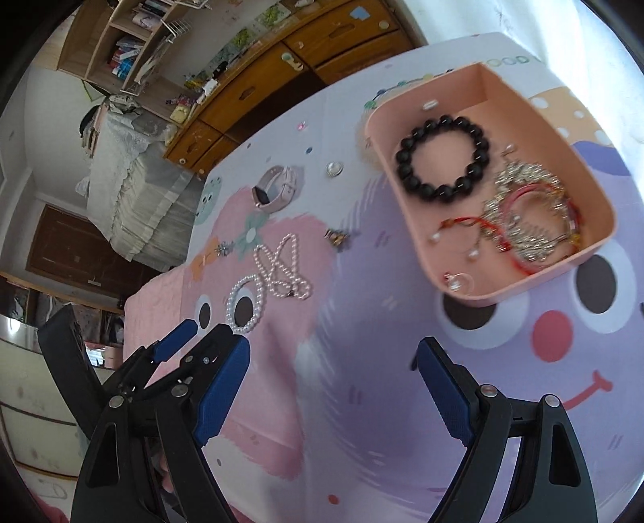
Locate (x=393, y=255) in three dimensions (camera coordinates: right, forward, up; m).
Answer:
(0.048, 0.194, 0.016)

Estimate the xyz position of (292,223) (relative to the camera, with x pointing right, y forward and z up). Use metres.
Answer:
(-0.046, 0.275, 0.060)

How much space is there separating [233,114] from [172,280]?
2.332 ft

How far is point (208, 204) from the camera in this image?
0.454m

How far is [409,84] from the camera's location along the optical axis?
22.6cm

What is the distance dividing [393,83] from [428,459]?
399 millimetres

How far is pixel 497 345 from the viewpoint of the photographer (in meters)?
0.132

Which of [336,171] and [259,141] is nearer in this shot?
[336,171]

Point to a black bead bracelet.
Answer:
[443,161]

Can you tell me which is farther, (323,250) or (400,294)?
(323,250)

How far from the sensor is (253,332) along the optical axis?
0.270 metres

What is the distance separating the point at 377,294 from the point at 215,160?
47.66 inches

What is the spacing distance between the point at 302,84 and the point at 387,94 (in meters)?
0.679

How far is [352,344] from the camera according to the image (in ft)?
0.643

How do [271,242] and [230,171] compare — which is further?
[230,171]

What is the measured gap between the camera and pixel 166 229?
1401 mm

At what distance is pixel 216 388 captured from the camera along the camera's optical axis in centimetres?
7.3

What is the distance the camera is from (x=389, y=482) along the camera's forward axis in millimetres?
143
